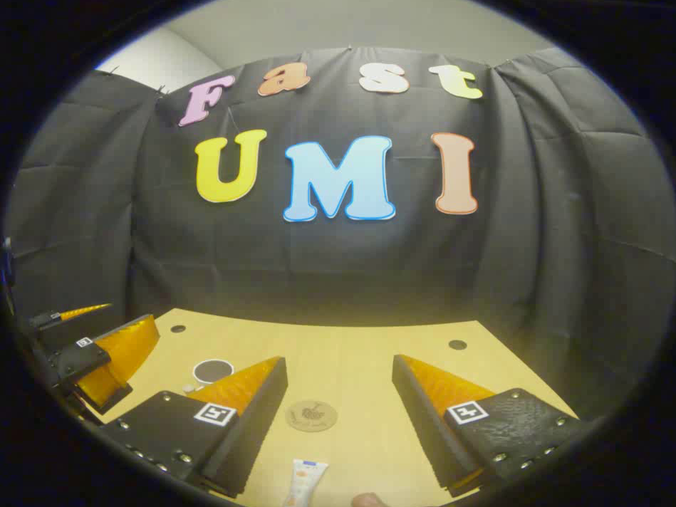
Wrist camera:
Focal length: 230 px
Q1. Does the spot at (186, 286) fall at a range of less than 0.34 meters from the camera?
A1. No.

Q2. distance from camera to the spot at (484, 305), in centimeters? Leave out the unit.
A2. 63.5

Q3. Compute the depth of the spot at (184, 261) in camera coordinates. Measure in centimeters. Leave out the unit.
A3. 72.8

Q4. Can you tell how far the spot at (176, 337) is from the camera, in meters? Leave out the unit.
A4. 0.496

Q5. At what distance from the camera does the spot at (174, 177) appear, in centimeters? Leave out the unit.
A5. 69.8

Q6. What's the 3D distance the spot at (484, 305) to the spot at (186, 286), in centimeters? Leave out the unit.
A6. 109.1

